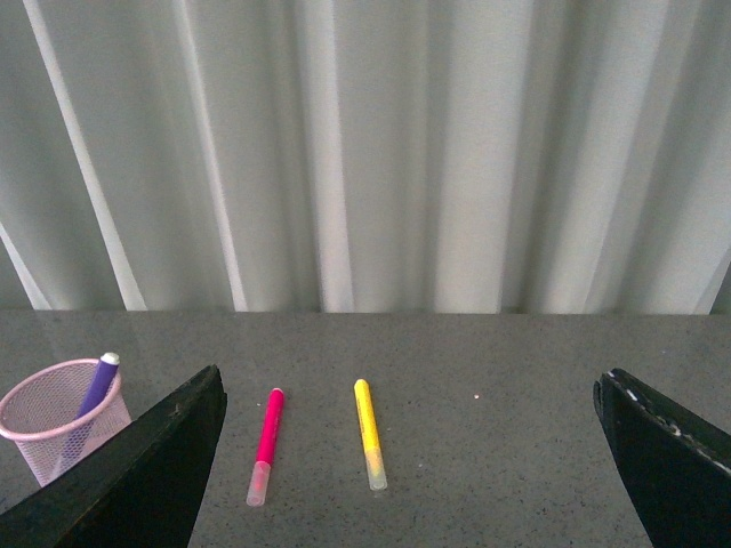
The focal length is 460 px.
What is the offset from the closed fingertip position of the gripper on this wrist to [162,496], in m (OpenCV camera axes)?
(-0.042, 0.014, -0.024)

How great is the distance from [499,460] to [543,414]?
8.1cm

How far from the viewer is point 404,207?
1.956 feet

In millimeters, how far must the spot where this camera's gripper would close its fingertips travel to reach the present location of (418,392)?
420

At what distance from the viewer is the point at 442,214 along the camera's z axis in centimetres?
58.7

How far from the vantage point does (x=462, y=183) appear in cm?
55.0

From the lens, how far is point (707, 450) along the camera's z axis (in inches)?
2.76

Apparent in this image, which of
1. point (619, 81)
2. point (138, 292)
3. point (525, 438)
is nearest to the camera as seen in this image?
point (525, 438)

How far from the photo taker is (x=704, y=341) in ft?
1.881

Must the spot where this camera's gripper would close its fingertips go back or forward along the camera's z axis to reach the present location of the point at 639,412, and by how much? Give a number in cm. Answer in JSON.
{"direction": "back", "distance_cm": 1.7}

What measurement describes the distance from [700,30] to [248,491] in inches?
25.96

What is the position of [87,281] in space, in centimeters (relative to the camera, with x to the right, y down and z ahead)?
(-42.9, 0.3, 69.3)

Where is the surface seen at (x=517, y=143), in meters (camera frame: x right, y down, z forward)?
(0.171, -0.154, 0.512)

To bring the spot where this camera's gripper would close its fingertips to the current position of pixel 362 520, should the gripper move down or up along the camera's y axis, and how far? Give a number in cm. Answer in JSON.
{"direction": "down", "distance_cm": 17.8}

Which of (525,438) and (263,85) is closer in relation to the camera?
(525,438)

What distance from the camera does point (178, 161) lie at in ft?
1.992

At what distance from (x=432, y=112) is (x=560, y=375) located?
341mm

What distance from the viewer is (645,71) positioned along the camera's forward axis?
1.505 ft

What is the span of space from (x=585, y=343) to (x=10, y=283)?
0.823 m

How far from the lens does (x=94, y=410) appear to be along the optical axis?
0.352 metres

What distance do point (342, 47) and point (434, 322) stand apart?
0.358 meters

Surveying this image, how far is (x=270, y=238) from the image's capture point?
61.8 centimetres

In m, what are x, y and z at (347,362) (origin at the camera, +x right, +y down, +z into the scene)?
(-0.023, 0.101, 0.555)

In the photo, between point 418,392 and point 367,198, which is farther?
point 367,198

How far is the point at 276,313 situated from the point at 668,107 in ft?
1.828

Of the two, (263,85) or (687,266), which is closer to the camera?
(263,85)

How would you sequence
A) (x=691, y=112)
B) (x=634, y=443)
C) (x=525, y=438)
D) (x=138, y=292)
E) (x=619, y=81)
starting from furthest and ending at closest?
(x=138, y=292) → (x=691, y=112) → (x=619, y=81) → (x=525, y=438) → (x=634, y=443)
